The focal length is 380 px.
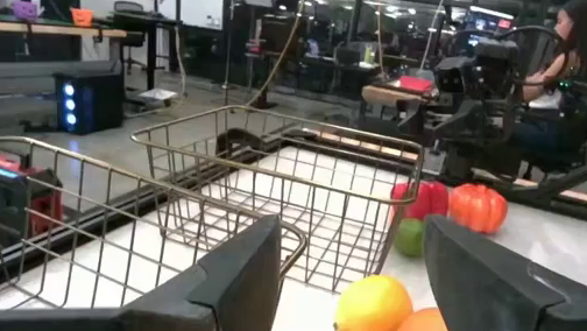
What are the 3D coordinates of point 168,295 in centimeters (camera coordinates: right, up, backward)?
(-2.1, -2.2, -6.4)

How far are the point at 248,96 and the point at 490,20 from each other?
3.102 meters

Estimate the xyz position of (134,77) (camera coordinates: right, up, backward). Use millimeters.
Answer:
(-2145, 1192, -5242)

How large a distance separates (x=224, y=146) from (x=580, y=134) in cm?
202.4

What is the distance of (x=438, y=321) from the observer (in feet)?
0.848

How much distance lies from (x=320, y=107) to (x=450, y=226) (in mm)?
4784

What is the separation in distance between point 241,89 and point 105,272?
16.203 feet

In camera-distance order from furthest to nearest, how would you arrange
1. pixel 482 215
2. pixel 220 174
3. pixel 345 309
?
pixel 220 174 → pixel 482 215 → pixel 345 309

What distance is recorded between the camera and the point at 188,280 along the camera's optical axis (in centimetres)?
6.9

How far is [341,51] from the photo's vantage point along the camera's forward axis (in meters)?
4.563

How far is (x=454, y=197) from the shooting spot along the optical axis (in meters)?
0.533

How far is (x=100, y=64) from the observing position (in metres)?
3.617

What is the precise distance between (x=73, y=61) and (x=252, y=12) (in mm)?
2170

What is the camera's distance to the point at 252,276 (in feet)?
0.252

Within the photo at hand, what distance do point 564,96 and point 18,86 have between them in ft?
13.073

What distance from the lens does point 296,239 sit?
465 mm

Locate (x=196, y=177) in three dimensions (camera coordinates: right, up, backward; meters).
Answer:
(-0.137, -0.017, -0.547)

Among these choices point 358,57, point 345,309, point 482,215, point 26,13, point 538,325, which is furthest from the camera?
point 358,57

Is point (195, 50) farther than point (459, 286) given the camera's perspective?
Yes

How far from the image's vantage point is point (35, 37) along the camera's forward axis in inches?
127.35

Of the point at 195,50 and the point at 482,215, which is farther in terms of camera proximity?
the point at 195,50

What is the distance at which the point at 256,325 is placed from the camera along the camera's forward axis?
8.1 cm

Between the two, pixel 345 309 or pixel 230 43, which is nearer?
pixel 345 309
